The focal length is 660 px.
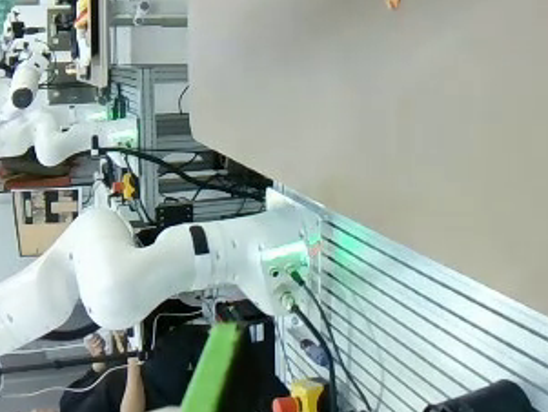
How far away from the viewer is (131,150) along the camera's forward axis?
2367mm

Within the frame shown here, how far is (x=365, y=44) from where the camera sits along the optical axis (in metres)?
0.638

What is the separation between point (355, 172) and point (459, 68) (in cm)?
20.6

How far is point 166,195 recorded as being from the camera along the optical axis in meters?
2.724

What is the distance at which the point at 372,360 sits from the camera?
96.5 cm

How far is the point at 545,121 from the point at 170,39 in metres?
3.900

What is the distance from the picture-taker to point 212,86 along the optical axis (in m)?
1.108

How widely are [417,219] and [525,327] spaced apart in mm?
175

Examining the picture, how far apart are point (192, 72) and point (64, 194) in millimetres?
2684

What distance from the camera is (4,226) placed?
20.042ft

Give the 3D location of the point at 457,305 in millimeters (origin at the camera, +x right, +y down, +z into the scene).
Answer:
(213, 119, 751)

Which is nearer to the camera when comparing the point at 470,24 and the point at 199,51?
the point at 470,24

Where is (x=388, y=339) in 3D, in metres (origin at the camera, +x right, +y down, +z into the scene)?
(0.158, 0.190, 0.913)

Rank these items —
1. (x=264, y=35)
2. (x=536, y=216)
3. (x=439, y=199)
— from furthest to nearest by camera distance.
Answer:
(x=264, y=35) → (x=439, y=199) → (x=536, y=216)

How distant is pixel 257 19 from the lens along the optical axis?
2.892ft

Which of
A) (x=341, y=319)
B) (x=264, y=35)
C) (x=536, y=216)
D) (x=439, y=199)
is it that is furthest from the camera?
(x=341, y=319)

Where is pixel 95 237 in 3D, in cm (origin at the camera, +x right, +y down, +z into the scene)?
(-27.6, 5.2, 100.1)

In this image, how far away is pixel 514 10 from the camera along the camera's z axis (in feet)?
1.440

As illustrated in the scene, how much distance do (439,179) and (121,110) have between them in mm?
2569

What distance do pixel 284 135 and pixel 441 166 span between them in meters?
0.330

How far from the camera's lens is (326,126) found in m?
0.735

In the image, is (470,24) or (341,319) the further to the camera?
(341,319)

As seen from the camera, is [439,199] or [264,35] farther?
[264,35]
